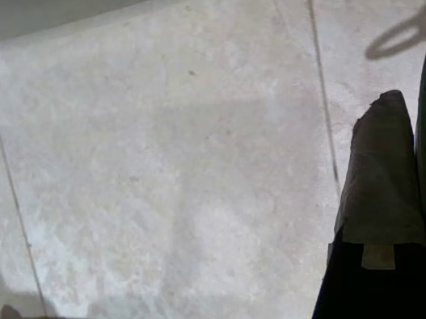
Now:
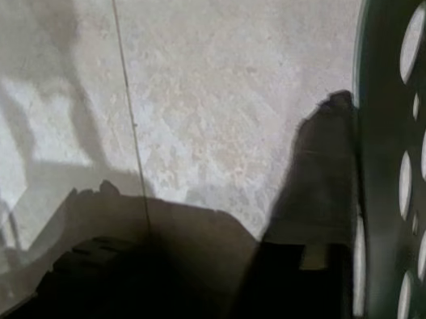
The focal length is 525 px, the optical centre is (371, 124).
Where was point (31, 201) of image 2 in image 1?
out of view
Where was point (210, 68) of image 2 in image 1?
[95, 181]
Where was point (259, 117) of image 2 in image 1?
[147, 223]
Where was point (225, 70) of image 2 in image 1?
[110, 182]
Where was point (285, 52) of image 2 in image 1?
[164, 158]
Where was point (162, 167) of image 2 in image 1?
[60, 284]
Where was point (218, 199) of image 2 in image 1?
[119, 310]
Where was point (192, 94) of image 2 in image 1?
[81, 208]
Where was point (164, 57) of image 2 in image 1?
[50, 176]
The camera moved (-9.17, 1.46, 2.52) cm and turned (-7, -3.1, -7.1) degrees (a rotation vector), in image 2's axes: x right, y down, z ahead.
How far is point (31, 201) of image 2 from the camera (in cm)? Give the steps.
Same point in image 1: out of view, so can't triangulate
Depth ≈ 63.5 cm
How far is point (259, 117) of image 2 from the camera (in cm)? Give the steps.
Same point in image 1: (147, 223)
Lens distortion: small
Corrected for the turn = (147, 223) rotated by (7, 3.1, 7.1) degrees = (176, 131)
Shift in x = 176 - 259 = -83 px
Pixels from centre = 176 - 371 = -195 px
Depth = (focal length · move right - pixels from centre · move ahead) / shift = (525 · (-9.17) - (-195) · 2.52) / (-83) = (-4814.25 - (-491.4)) / (-83) = -4322.85 / (-83) = 52.1 cm
